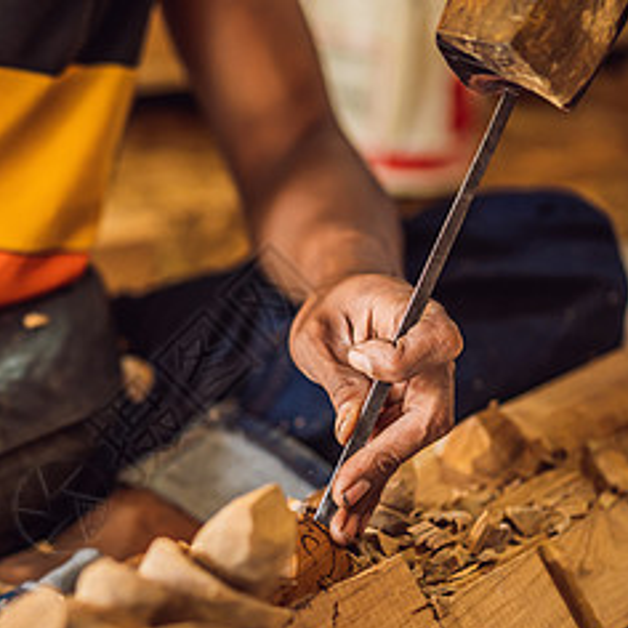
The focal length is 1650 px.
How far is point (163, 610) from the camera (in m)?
0.732
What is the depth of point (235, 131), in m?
1.265
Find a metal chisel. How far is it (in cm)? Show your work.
Pixel: (424, 286)
Edge pixels: (317, 520), (509, 89)
Span in the image = √((509 - 317)² + (520 - 89)²) = 472 px
Actual span ≈ 25.1 cm
Depth = focal length · actual span / span in the image = 1650 · 25.1 / 472 = 87.7 cm
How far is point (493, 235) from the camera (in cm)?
128.2
